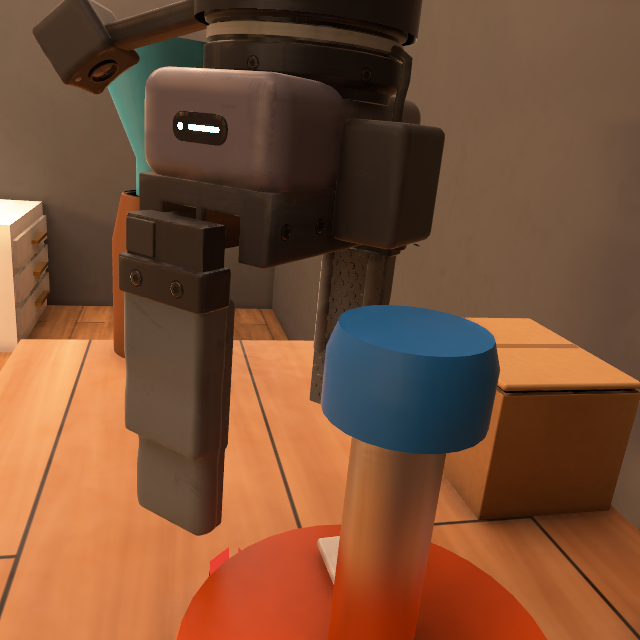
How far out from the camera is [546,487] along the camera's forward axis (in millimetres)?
357

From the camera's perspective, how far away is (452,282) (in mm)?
1251

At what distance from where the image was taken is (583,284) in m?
0.859

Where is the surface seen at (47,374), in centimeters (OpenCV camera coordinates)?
(-21.9, 4.4, 48.8)

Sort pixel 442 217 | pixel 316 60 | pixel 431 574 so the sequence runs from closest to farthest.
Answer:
pixel 316 60
pixel 431 574
pixel 442 217

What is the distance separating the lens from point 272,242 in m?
0.162

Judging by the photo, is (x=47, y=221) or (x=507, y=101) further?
(x=47, y=221)

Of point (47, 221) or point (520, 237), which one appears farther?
point (47, 221)

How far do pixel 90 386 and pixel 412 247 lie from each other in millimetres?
1084

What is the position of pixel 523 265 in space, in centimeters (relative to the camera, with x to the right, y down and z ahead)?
(33.6, -9.0, 100.3)

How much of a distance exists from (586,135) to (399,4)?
0.792m

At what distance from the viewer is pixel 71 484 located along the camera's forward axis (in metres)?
0.351

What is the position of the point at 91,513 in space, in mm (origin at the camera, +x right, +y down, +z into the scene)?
(-123, 104, 328)

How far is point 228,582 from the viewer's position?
0.577ft

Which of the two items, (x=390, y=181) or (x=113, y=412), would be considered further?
(x=113, y=412)

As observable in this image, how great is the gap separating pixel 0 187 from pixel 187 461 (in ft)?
10.228

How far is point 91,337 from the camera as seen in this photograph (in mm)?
2704

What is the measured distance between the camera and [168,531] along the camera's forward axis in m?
0.320

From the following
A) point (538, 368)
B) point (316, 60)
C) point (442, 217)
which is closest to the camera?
point (316, 60)

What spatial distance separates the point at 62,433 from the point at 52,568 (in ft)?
0.434

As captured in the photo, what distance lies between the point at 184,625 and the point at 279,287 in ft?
9.835

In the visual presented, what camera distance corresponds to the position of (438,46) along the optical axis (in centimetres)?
133.0

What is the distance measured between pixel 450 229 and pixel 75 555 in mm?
1085
